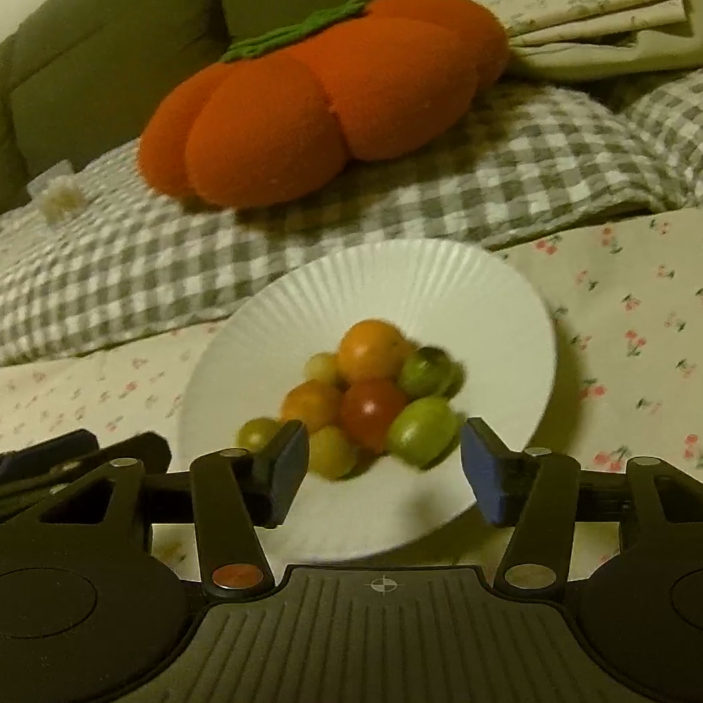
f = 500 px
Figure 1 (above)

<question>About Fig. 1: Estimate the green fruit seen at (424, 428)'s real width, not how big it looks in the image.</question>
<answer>1.3 in</answer>
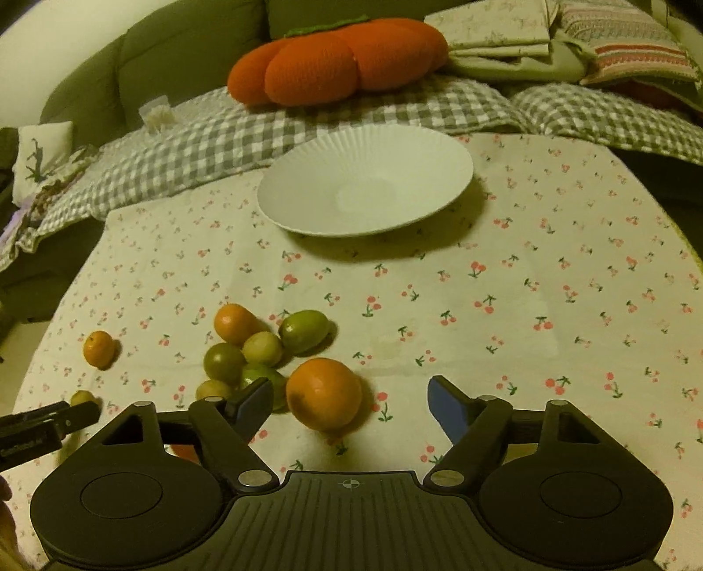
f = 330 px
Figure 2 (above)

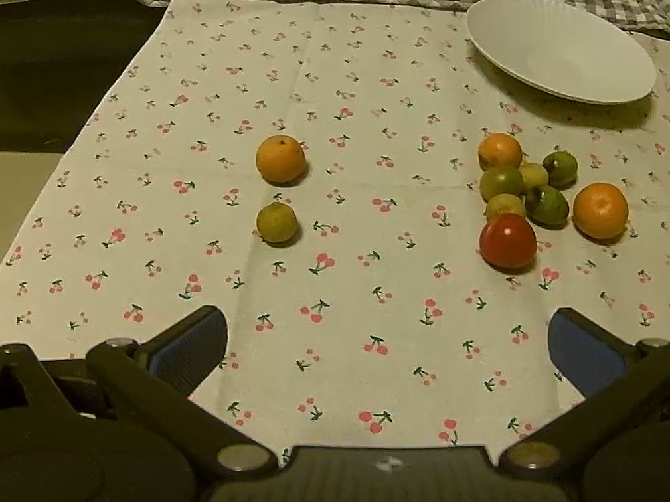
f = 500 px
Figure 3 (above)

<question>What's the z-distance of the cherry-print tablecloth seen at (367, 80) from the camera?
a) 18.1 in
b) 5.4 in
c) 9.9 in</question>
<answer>a</answer>
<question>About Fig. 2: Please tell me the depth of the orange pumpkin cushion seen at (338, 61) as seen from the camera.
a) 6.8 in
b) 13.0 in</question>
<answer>b</answer>
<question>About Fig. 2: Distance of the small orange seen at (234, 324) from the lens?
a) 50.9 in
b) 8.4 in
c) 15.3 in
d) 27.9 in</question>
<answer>b</answer>
